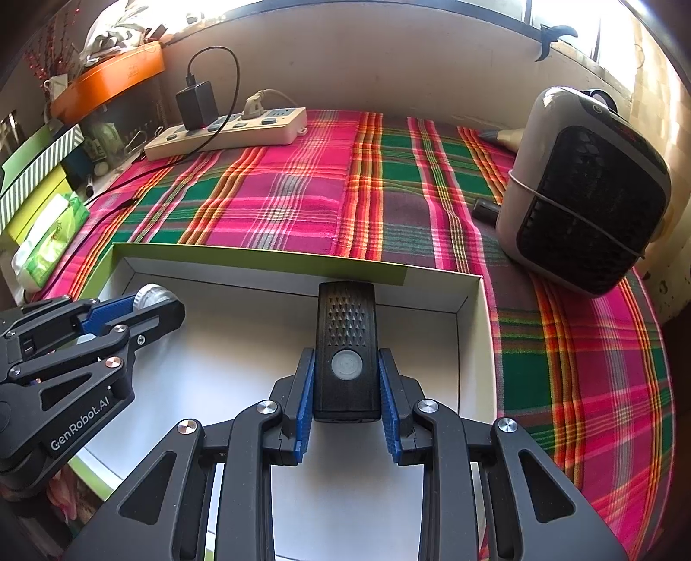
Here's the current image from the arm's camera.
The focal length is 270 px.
Q1. Can you tell me whether the spot at pixel (515, 392) or the spot at pixel (564, 316) is closer to the camera?
A: the spot at pixel (564, 316) B: the spot at pixel (515, 392)
A1. B

Q2. Can you tell me whether the spot at pixel (407, 66) or the spot at pixel (495, 181) is closer to the camera?
A: the spot at pixel (495, 181) B: the spot at pixel (407, 66)
A2. A

Q3. Can you tell me whether the spot at pixel (545, 275) or the spot at pixel (489, 368) is closer to the camera?
A: the spot at pixel (489, 368) B: the spot at pixel (545, 275)
A3. A

Q4. How far back from the lens is the spot at pixel (185, 373)?
A: 12.4 centimeters B: 19.7 centimeters C: 7.8 centimeters D: 31.3 centimeters
A4. A

